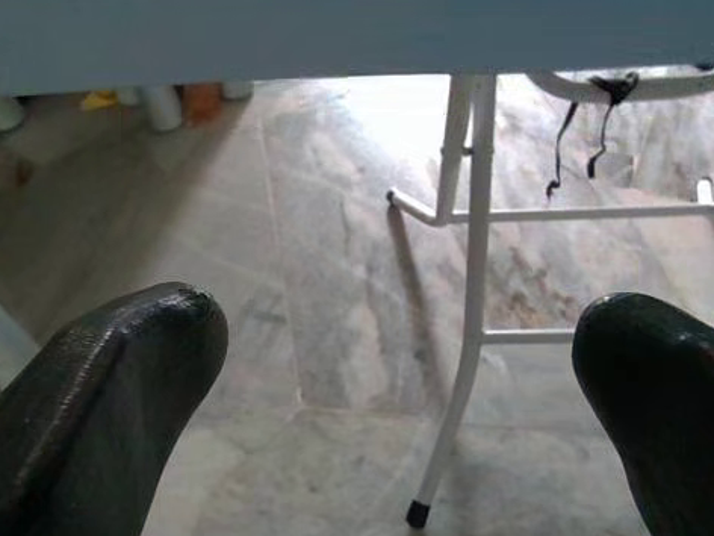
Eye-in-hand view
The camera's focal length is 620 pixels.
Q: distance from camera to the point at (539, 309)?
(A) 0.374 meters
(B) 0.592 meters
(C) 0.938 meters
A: (C) 0.938 meters
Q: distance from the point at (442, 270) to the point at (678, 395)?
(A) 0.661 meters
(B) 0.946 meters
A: (B) 0.946 meters
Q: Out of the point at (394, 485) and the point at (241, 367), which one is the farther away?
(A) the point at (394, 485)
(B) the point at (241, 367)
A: (B) the point at (241, 367)
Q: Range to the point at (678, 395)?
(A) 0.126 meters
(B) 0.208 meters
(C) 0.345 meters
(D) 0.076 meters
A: (D) 0.076 meters
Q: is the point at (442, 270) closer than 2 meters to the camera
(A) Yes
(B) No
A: (A) Yes
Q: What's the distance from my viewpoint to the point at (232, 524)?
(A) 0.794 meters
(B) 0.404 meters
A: (A) 0.794 meters
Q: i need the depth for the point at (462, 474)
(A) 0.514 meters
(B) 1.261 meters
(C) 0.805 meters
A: (C) 0.805 meters
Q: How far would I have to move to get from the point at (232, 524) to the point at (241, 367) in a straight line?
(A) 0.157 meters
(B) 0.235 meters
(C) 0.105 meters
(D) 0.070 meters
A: (B) 0.235 meters
